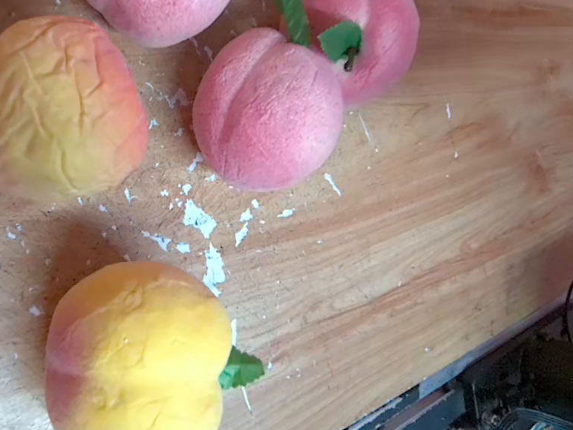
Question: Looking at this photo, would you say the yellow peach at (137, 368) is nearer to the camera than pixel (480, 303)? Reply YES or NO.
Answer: YES

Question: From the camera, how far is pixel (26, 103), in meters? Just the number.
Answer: 0.155

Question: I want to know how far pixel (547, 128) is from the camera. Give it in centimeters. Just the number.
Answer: 55.6

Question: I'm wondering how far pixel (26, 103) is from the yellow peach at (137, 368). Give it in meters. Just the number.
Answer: 0.096

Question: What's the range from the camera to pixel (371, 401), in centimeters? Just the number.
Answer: 37.0

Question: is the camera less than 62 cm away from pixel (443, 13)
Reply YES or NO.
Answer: YES

